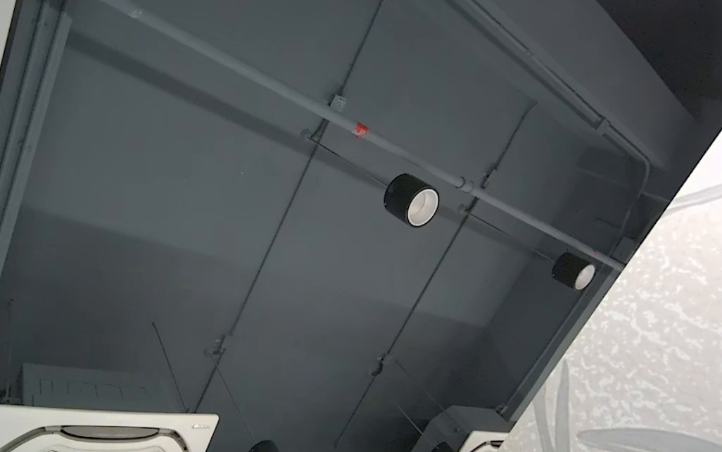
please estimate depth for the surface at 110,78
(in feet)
6.5 feet

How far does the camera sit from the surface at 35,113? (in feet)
4.8 feet

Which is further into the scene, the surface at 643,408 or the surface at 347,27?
the surface at 347,27

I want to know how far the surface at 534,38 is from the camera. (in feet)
8.8 feet

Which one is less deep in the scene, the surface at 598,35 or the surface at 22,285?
the surface at 22,285

